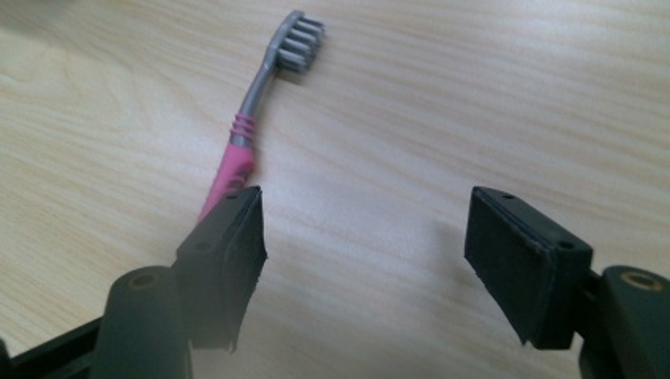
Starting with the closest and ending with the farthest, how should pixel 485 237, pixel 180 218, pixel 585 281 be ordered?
pixel 585 281 → pixel 485 237 → pixel 180 218

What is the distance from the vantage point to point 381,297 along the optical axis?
117mm

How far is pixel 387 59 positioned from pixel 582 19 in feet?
0.286

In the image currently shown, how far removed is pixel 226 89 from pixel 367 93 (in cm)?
6.1

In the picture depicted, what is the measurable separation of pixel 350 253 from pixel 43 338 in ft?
0.364

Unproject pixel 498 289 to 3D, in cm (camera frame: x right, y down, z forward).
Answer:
(4.0, 2.5, 8.3)

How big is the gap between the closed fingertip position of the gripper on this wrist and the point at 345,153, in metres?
0.031

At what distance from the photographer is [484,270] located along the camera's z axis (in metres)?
0.089

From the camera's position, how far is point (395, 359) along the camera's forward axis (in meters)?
0.110

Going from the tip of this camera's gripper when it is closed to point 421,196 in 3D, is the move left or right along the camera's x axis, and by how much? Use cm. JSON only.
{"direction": "right", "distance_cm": 2.3}

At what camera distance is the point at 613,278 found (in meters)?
0.062

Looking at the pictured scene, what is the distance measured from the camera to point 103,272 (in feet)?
0.412

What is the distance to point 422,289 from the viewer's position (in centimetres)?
11.6

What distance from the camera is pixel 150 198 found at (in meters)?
0.135

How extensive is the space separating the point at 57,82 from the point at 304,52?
0.117m

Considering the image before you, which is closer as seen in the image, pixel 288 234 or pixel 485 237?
pixel 485 237

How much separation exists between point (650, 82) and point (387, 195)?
4.56 inches

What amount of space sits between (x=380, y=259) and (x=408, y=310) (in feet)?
0.062

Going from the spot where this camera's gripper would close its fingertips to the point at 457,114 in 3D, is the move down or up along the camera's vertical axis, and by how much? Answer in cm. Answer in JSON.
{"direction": "up", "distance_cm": 3.7}

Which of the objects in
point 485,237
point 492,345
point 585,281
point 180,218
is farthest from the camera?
point 180,218

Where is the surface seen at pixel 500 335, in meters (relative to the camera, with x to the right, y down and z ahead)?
(0.053, 0.047, 0.110)

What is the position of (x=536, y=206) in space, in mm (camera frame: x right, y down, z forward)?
(73, 6, 124)

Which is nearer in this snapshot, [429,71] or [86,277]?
[86,277]

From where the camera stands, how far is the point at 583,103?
0.136 metres

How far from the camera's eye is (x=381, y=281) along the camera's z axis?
0.118 meters

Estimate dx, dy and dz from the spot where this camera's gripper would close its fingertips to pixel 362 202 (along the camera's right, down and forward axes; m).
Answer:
(0.002, -0.001, 0.016)

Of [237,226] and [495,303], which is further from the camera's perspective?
[495,303]
